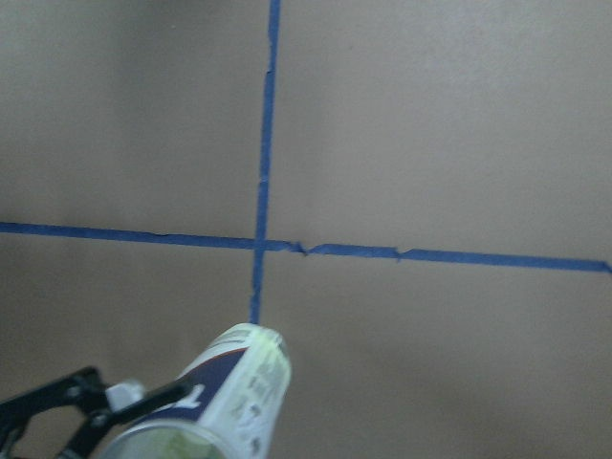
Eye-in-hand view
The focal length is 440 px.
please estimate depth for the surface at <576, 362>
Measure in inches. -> 15.1 inches
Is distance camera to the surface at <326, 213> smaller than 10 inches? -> no
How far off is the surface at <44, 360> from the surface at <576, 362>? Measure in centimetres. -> 48.7 centimetres
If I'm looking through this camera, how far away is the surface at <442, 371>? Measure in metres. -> 0.392 metres
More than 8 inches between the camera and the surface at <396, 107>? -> yes
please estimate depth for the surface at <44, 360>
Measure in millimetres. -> 423 millimetres
